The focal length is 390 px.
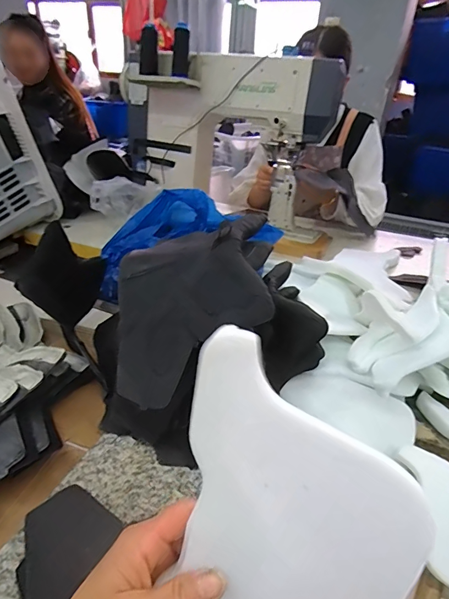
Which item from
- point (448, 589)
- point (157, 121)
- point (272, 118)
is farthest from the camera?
point (157, 121)

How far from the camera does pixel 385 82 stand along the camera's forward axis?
2.14m

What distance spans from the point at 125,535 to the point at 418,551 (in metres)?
0.16

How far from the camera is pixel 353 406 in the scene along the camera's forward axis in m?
0.52

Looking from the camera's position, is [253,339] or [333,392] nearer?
[253,339]

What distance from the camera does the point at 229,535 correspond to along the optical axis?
0.23m

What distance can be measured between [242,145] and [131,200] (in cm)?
168.6

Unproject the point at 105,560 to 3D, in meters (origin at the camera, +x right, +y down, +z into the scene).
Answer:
(-0.071, 0.156, 0.231)

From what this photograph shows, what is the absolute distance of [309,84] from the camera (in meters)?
0.90

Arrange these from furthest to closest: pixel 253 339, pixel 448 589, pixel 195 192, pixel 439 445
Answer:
pixel 195 192, pixel 439 445, pixel 448 589, pixel 253 339

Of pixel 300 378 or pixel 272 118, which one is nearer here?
pixel 300 378

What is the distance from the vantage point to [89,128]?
1773mm

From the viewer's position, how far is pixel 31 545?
0.41 m

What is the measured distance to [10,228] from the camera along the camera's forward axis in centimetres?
95.0

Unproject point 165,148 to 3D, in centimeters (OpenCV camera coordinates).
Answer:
(-16.5, -41.9, 107.9)

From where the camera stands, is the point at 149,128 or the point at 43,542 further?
the point at 149,128

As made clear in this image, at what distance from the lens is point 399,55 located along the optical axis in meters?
2.13

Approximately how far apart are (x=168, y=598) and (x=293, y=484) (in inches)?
3.80

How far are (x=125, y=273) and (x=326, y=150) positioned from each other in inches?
36.35

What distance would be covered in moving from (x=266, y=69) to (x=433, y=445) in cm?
86.0

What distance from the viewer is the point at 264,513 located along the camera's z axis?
0.21 metres

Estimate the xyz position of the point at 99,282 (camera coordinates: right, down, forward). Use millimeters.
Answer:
(-277, -37, 858)

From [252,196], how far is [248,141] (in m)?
1.33
